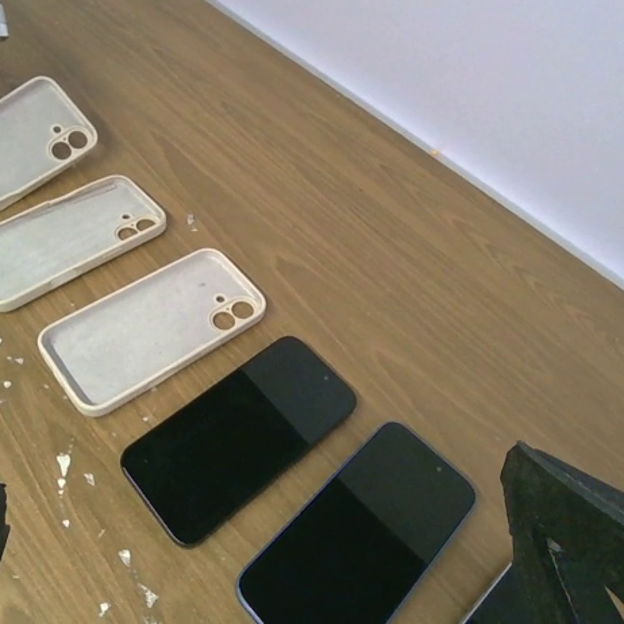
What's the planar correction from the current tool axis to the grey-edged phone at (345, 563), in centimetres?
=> 5.1 centimetres right, 18.5 centimetres down
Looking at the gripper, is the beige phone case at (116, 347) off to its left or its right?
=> left
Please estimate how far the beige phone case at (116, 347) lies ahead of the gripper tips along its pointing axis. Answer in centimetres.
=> 23.7 centimetres
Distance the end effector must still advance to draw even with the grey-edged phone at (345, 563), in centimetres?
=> 12.4 centimetres
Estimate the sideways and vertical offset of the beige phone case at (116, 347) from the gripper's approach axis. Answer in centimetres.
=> 9.2 centimetres left, 11.5 centimetres down
